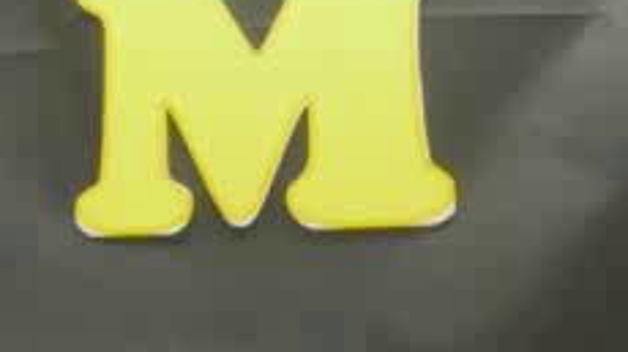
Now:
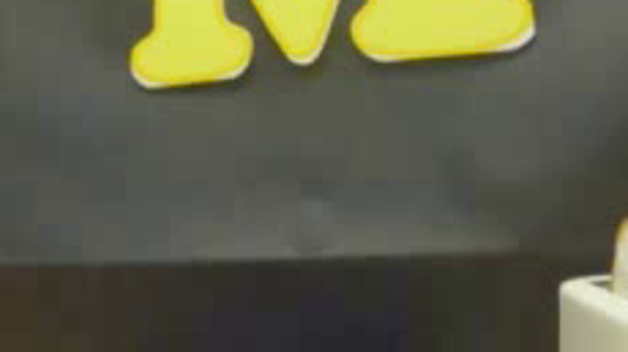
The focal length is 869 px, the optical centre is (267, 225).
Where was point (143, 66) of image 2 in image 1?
[87, 216]
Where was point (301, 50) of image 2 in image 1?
[238, 213]
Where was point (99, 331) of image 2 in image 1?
out of view
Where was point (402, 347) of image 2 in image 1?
out of view
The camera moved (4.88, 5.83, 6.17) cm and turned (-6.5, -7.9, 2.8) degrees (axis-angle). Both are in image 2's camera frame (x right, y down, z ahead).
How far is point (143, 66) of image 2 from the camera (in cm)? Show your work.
In image 1: (87, 216)
Lens distortion: too large to triangulate
Depth ≈ 74.7 cm
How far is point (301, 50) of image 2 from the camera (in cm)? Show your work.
In image 1: (238, 213)
Lens distortion: too large to triangulate
Depth ≈ 70.1 cm
